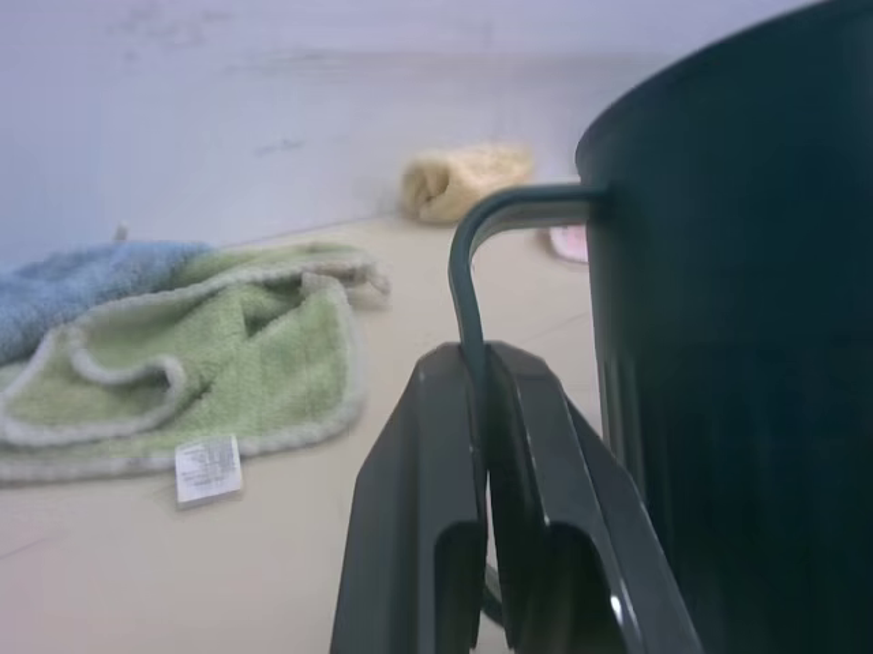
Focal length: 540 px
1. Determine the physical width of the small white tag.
Looks like 25 mm.
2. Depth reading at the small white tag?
Close to 212 mm.
